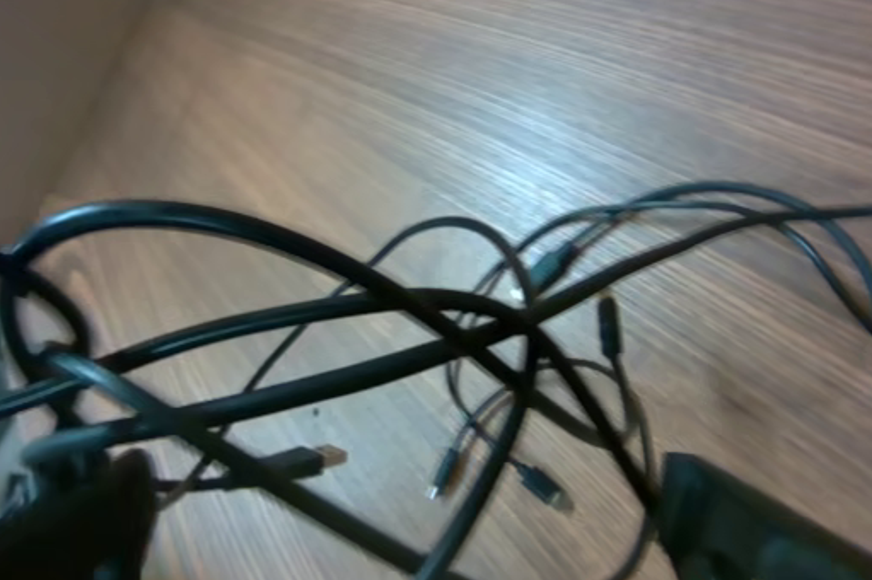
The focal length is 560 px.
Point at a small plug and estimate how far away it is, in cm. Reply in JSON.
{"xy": [536, 481], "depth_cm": 26.8}
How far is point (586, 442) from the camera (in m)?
0.260
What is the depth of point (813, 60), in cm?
24.4
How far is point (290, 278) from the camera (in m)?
0.421
